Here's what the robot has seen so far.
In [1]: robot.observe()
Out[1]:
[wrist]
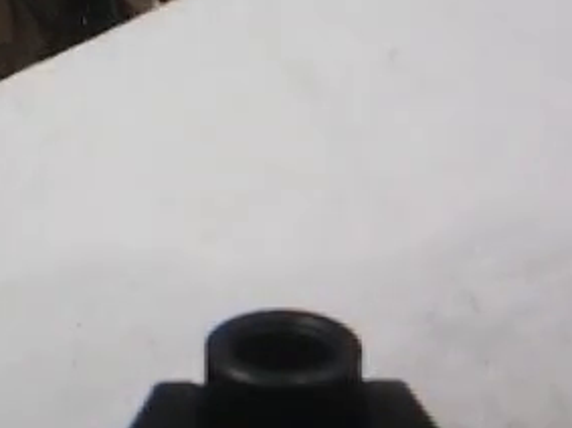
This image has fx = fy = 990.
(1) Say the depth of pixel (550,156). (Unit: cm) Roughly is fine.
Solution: about 54 cm
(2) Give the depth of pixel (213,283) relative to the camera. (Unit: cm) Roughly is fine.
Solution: about 55 cm
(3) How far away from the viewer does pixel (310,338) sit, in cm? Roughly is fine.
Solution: about 12 cm
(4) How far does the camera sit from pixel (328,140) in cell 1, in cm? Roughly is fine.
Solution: about 61 cm
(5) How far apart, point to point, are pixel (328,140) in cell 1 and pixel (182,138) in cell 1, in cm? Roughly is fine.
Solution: about 11 cm
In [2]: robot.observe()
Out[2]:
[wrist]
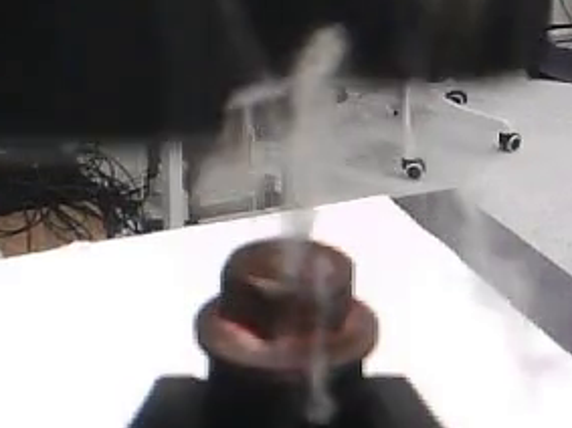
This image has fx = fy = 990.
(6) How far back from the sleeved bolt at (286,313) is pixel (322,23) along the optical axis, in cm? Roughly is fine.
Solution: about 3 cm
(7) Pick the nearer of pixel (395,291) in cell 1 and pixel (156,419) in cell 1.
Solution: pixel (156,419) in cell 1
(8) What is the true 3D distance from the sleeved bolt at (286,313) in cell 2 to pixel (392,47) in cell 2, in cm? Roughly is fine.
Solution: about 4 cm
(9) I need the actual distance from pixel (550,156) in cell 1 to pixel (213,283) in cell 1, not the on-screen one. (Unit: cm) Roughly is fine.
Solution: about 20 cm
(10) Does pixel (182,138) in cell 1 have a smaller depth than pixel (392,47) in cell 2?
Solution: nope
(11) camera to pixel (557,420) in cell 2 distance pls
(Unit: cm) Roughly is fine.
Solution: about 64 cm
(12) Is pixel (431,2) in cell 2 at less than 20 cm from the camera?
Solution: yep
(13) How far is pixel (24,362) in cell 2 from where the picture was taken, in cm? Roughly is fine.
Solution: about 68 cm
